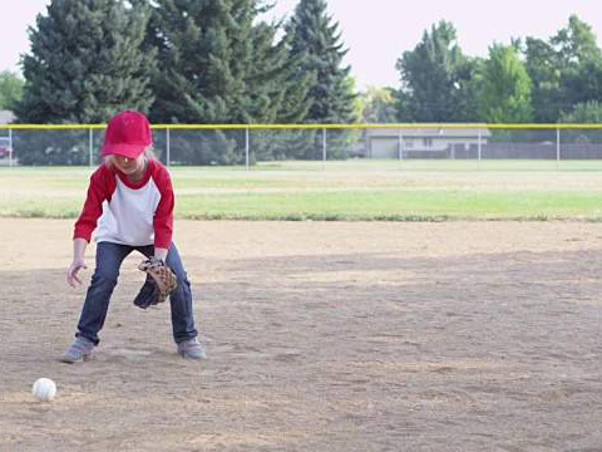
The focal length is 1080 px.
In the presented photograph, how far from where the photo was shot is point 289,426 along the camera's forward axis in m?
4.28

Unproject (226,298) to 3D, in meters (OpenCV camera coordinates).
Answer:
(-0.56, 0.54, 8.09)

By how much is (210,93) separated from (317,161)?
668 inches

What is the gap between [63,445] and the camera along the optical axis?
4004 millimetres

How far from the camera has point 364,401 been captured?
471cm

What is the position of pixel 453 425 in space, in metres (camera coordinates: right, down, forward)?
(0.61, 0.79, 4.29)

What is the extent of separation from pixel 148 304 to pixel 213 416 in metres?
1.28

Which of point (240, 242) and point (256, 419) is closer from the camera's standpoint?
point (256, 419)

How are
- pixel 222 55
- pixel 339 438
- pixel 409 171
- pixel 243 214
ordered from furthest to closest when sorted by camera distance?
pixel 222 55 > pixel 409 171 > pixel 243 214 > pixel 339 438

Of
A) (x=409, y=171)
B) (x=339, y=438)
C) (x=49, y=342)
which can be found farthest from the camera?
(x=409, y=171)

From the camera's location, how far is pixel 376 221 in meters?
15.9

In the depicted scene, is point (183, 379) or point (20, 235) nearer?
point (183, 379)

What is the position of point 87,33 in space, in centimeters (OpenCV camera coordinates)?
(-907, -816, 4579)

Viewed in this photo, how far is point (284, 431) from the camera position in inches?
165

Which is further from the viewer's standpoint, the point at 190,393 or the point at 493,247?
the point at 493,247

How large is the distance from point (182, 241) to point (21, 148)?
21.4m

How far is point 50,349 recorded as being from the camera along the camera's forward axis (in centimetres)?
598

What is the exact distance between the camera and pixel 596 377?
520 cm

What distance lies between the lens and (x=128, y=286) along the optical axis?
867cm

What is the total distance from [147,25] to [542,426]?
4825 cm

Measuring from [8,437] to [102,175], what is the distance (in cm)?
177

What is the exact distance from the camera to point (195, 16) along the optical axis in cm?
4934

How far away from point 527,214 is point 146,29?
36624 millimetres
